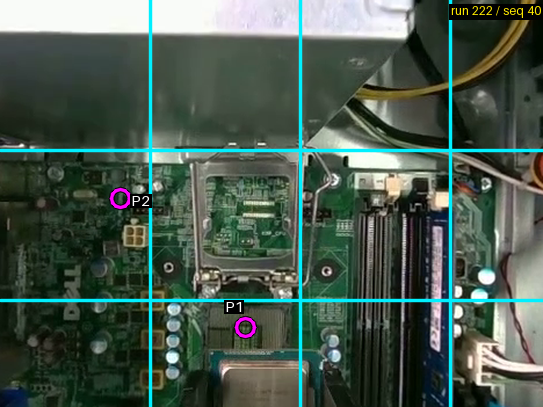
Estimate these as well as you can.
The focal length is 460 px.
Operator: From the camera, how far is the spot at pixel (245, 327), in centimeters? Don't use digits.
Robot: twenty-two centimetres
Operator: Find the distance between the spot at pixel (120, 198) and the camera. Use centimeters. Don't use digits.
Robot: twenty-one centimetres
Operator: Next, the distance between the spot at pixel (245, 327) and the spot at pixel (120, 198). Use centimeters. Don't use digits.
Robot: nine centimetres
